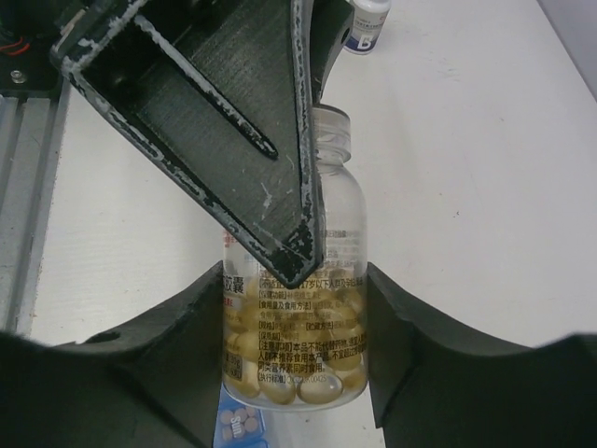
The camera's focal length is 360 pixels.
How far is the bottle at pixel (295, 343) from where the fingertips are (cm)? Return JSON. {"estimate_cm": 4.3}
